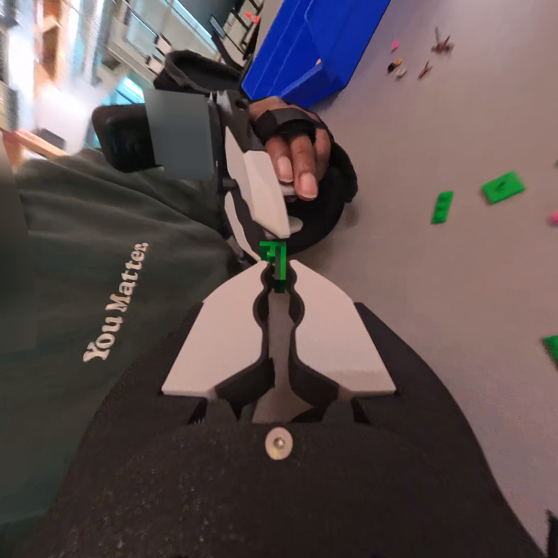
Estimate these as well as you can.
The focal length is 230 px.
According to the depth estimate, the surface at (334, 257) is 23.8 cm from the camera.
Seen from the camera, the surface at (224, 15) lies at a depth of 412.4 cm.
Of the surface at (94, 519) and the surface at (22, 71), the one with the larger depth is the surface at (22, 71).
